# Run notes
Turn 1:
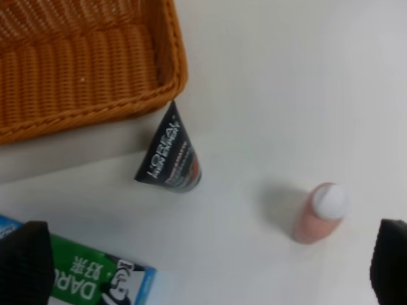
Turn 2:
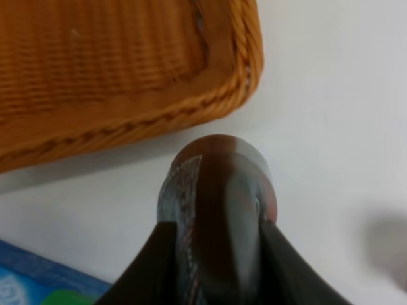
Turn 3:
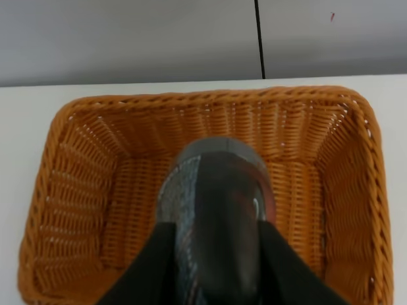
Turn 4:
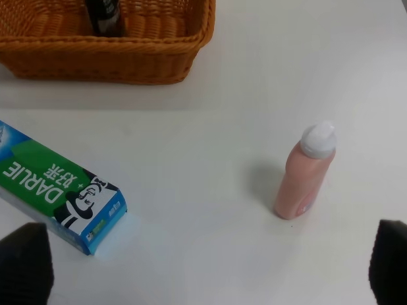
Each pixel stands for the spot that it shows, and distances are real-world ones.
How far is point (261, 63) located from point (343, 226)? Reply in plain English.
The straight-line distance between point (261, 63) and point (343, 226) is 24.5 centimeters.

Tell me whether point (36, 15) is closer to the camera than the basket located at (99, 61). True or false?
False.

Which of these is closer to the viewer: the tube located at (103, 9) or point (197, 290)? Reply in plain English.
From the camera's viewpoint, the closer of the tube located at (103, 9) and point (197, 290) is point (197, 290).

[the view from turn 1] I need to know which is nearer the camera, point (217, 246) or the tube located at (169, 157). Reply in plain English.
Between point (217, 246) and the tube located at (169, 157), the one more in the foreground is the tube located at (169, 157).

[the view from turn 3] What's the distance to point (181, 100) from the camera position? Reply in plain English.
The camera sees point (181, 100) at a depth of 36.3 centimeters.

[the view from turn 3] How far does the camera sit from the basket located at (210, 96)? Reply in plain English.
The basket located at (210, 96) appears at a camera distance of 35.4 centimeters.

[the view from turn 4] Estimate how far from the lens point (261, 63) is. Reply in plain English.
The range from the camera to point (261, 63) is 53.4 centimeters.

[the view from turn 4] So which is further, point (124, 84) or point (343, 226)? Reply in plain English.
Looking at point (124, 84) and point (343, 226), the one further back is point (124, 84).

